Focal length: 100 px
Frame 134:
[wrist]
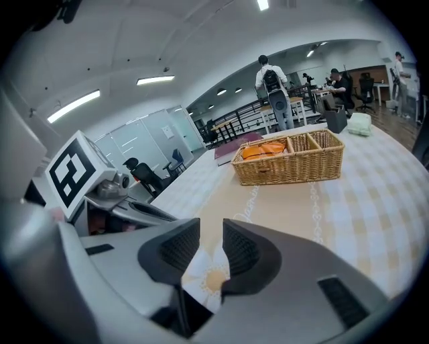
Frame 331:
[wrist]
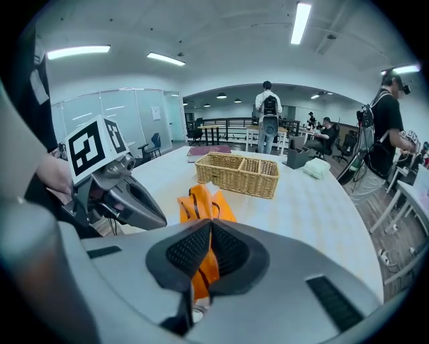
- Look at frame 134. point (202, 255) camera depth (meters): 0.2
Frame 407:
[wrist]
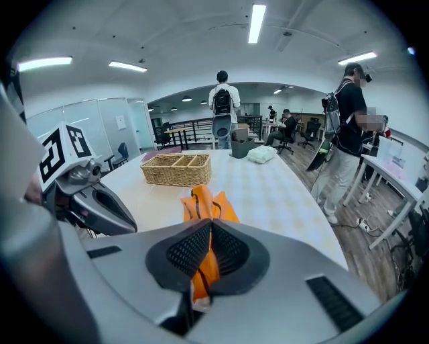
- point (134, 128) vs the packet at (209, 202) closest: packet at (209, 202)
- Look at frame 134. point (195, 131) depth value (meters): 4.6
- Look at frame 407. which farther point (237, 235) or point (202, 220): point (202, 220)
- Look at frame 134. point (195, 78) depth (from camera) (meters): 3.1
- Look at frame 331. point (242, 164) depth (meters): 0.4
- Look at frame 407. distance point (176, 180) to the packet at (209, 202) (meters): 0.3
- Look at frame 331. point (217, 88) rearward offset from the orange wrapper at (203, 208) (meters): 3.1
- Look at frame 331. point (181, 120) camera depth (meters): 4.4
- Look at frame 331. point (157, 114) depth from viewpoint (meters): 3.2
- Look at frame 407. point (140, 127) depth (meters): 3.6
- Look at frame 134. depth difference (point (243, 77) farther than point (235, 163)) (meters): 2.9
